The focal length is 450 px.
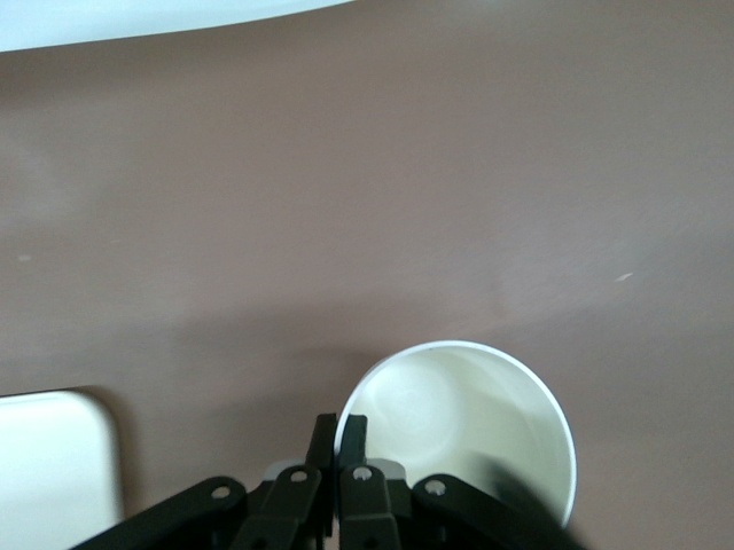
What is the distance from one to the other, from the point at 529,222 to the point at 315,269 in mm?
133

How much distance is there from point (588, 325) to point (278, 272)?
0.190m

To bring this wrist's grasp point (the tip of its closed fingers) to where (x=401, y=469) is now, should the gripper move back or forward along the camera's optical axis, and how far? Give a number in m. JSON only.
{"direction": "back", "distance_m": 0.025}

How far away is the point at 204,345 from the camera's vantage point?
0.916 feet

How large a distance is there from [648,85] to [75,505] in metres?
0.439

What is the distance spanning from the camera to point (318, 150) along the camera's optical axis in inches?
11.08

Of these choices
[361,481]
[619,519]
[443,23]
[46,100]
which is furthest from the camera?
[46,100]

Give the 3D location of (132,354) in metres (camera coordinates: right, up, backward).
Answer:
(-0.152, -0.050, -0.283)

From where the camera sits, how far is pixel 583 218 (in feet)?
0.866

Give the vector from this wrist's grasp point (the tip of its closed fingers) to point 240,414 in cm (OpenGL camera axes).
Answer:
(-6.9, -2.5, -11.0)

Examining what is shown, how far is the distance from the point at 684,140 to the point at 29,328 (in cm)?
42.9

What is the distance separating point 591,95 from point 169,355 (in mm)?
308

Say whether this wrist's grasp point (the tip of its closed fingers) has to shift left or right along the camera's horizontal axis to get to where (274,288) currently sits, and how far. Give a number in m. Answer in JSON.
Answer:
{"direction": "left", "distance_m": 0.049}

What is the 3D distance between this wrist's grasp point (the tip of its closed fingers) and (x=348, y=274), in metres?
0.126

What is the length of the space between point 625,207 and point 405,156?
0.135m

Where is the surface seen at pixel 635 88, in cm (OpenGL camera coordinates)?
(16.1, 11.4, -26.7)

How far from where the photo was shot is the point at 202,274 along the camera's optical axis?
0.927 ft

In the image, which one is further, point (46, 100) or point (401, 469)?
point (46, 100)

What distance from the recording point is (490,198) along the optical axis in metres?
0.270

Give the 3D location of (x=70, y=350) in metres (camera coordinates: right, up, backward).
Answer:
(-0.195, -0.048, -0.286)

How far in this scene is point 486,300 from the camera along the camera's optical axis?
26.6cm

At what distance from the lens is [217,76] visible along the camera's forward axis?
292mm

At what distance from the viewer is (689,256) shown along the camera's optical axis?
0.257 metres

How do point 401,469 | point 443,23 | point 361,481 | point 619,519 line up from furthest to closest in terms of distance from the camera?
point 443,23 → point 619,519 → point 401,469 → point 361,481

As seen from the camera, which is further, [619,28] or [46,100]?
[46,100]

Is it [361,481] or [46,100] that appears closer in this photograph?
[361,481]

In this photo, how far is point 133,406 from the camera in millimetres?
280
